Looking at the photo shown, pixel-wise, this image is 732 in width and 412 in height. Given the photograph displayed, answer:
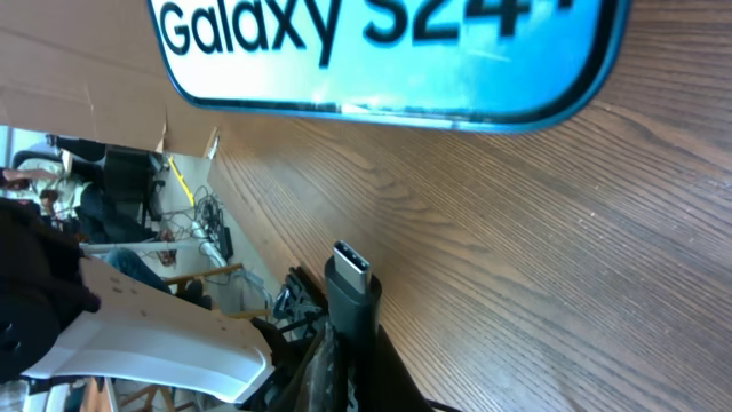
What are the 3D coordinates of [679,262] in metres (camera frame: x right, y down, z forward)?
(0.232, 0.042, 0.268)

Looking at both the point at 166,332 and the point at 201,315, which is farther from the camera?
the point at 201,315

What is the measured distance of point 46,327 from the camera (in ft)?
0.638

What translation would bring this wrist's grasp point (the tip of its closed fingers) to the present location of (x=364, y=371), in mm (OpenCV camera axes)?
(1, -1, -19)

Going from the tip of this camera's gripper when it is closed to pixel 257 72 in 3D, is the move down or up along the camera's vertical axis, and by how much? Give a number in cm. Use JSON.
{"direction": "up", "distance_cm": 5.5}

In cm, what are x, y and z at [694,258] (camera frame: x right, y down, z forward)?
(23.8, 3.8, 26.3)

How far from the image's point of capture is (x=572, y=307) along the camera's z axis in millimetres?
316

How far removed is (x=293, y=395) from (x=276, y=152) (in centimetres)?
62.8

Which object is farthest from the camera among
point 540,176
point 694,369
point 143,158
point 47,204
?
point 143,158

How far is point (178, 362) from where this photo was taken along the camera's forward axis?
0.956 feet

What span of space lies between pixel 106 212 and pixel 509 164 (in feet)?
14.916

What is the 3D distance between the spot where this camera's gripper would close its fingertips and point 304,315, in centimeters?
46.6

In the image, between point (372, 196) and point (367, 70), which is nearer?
point (367, 70)

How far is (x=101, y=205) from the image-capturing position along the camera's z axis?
3875 mm

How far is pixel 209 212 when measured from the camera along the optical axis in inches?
127.95

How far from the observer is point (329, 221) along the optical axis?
1.787 feet

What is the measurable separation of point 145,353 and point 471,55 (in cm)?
30.9

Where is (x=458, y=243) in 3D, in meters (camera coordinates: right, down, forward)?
(0.102, 0.041, 0.397)

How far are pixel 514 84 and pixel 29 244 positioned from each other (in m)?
0.266

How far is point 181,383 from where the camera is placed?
30.5 centimetres

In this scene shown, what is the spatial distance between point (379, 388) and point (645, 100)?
0.335m

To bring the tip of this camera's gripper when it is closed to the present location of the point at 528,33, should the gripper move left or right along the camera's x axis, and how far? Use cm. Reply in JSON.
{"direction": "right", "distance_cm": 1.6}

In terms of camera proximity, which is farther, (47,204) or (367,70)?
(47,204)

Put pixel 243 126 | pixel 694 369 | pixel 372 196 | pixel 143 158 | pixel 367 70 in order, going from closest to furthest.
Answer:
1. pixel 367 70
2. pixel 694 369
3. pixel 372 196
4. pixel 243 126
5. pixel 143 158

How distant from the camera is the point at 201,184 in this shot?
3418mm

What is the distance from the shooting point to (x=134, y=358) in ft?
0.860

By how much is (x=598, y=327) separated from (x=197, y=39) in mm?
350
